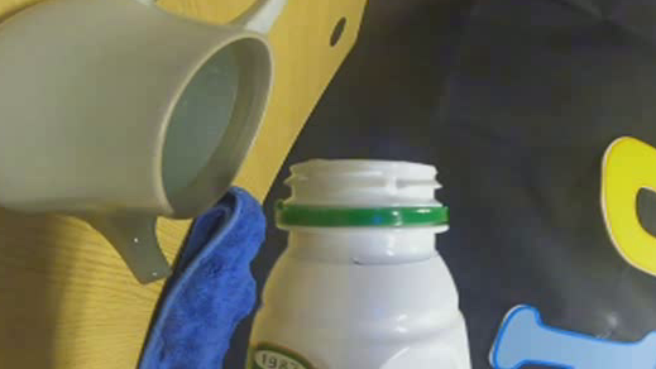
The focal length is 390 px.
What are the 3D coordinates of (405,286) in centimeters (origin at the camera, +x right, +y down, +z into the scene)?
(1.7, 2.5, 8.0)

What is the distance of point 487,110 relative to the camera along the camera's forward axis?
0.47m

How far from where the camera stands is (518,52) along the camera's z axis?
45.0cm

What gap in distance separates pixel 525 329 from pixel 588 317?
0.11 meters

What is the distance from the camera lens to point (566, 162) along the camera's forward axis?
0.46 m

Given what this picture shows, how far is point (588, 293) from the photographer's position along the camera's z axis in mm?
418

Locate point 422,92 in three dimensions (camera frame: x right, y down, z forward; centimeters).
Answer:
(12.3, -14.4, 48.5)

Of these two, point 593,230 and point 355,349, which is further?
point 593,230

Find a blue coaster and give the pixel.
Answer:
[195, 321]

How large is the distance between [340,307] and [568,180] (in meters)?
0.51

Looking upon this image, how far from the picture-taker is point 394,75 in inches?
19.16

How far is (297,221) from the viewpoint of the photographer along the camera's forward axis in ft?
0.28

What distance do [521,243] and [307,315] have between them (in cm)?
47.0

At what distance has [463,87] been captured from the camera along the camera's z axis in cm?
47.4

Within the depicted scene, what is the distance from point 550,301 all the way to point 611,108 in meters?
0.35

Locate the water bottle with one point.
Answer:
(358, 358)

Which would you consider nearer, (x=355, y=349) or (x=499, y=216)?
(x=355, y=349)

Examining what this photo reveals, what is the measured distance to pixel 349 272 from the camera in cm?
8.0
